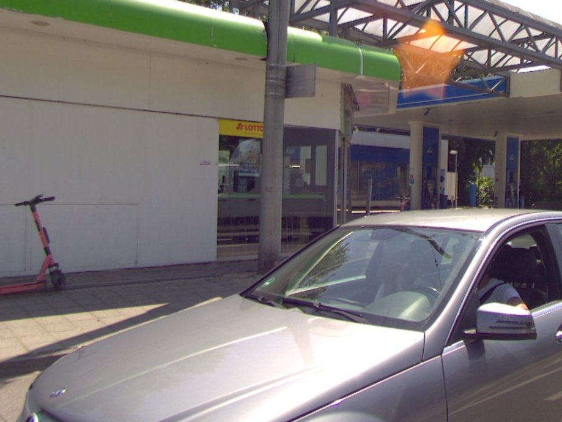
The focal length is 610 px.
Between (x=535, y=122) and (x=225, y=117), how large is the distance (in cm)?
2463

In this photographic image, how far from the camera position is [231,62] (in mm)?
10503

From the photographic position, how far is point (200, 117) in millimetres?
10334

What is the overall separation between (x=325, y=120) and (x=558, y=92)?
12831 millimetres

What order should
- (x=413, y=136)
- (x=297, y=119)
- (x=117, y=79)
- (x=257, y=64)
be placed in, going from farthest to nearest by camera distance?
1. (x=413, y=136)
2. (x=297, y=119)
3. (x=257, y=64)
4. (x=117, y=79)

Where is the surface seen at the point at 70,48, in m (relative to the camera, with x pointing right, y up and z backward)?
(-3.02, 2.28, -9.08)

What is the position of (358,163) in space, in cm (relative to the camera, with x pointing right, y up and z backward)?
(469, 270, -3574)

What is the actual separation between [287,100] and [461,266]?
7.05 m

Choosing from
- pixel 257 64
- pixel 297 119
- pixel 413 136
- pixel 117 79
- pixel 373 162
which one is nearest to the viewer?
pixel 117 79

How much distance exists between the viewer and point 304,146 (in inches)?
683

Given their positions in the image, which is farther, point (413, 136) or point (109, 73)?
point (413, 136)

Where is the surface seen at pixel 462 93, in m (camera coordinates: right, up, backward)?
(7.21, 4.48, -23.37)

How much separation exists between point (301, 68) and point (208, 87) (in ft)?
5.58

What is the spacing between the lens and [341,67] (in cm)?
1046

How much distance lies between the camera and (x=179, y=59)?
10.0 metres

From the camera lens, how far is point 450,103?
24.1 meters

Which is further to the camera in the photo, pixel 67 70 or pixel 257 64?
pixel 257 64

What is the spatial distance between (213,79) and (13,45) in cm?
306

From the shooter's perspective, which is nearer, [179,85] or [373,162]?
[179,85]

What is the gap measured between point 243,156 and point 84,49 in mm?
3121

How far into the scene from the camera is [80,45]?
9.13 meters

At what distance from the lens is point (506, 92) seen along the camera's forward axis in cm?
2150

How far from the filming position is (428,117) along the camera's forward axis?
97.6 ft
